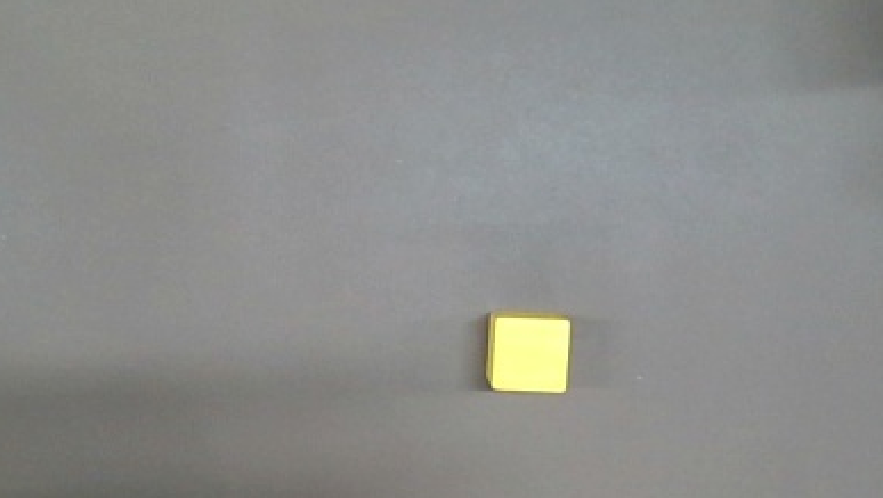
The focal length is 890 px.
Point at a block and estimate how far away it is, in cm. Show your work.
Pixel: (528, 350)
Edge pixels: (487, 351), (571, 355)
Apparent span = sqrt((571 - 487)^2 + (355 - 351)^2) = 84 px
Real span: about 5.6 cm
Distance from the camera = focal length * real span / apparent span = 890 * 5.6 / 84 = 59.3 cm
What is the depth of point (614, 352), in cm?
64.2
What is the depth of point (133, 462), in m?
0.650
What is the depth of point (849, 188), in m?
0.625
